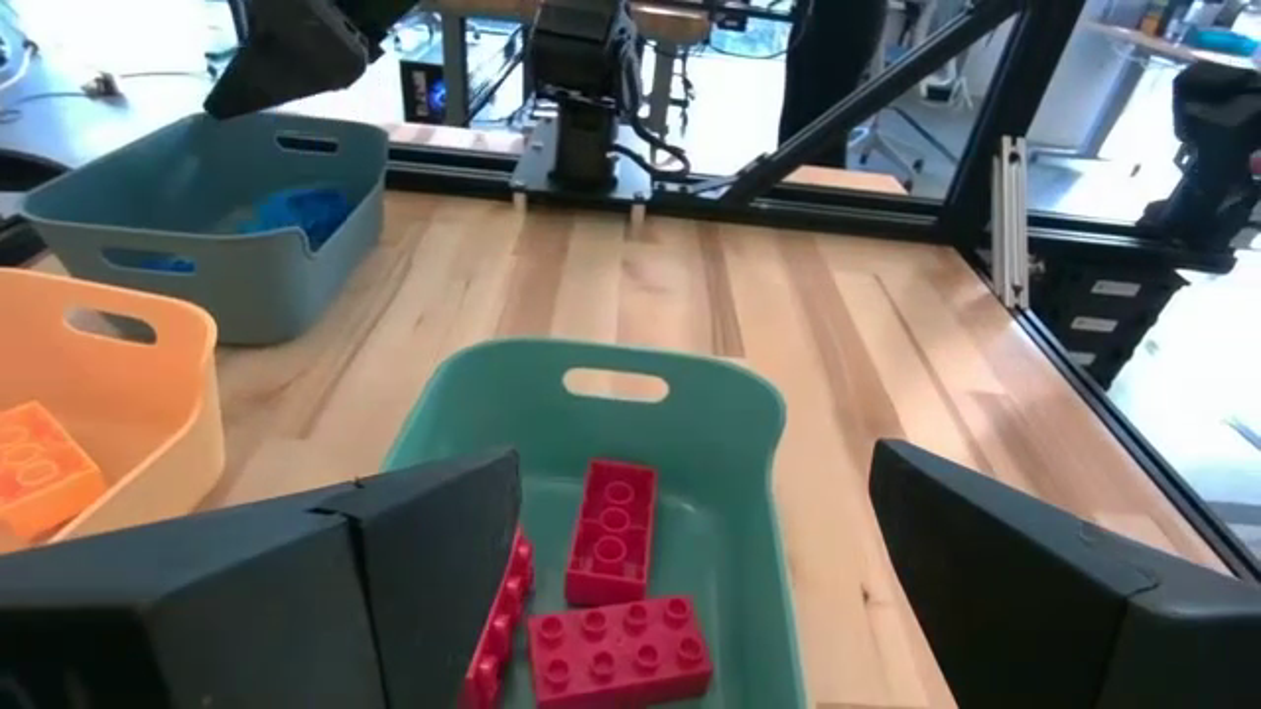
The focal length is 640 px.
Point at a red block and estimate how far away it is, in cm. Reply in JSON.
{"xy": [619, 656], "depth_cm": 23.0}
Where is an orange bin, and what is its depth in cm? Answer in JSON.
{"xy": [125, 390], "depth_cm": 30.3}
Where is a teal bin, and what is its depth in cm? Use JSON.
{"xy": [497, 402], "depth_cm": 28.8}
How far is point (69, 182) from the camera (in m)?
0.363
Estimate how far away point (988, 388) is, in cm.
43.1
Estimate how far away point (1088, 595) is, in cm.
6.0
